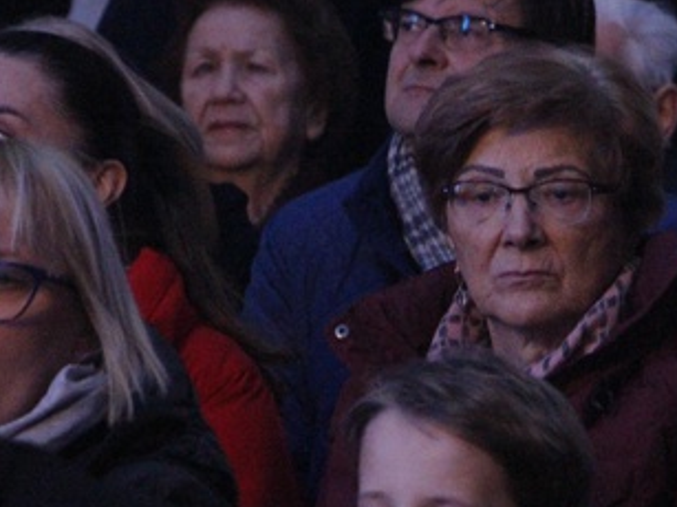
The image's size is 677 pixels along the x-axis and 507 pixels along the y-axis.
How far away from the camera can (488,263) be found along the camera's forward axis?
7.99 m

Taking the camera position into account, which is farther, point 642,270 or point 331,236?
point 331,236

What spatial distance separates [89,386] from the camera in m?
6.80

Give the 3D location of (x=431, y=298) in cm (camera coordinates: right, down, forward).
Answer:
(14, 7, 830)

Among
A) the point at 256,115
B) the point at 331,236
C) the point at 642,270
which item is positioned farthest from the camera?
the point at 256,115

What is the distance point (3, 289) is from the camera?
6947mm

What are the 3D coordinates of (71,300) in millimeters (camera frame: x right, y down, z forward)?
(-350, 62, 7018)

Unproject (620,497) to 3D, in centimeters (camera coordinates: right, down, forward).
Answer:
(40, 34, 749)

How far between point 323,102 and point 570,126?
11.1 ft

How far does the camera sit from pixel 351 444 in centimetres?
734

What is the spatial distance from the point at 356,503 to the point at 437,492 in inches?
25.7

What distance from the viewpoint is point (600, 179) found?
26.3ft

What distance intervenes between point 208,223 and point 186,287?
404 mm

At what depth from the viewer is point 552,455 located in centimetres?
688

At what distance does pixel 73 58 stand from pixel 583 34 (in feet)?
4.78

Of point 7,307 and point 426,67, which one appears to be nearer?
point 7,307

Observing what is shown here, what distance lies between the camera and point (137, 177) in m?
8.62

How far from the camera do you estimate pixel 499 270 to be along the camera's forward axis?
7.95 metres

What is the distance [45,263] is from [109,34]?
210 inches

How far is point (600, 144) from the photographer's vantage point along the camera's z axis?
8086 millimetres

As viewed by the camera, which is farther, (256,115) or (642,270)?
(256,115)

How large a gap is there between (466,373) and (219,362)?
4.21 feet

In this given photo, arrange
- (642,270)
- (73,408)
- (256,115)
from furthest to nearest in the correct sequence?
(256,115) → (642,270) → (73,408)
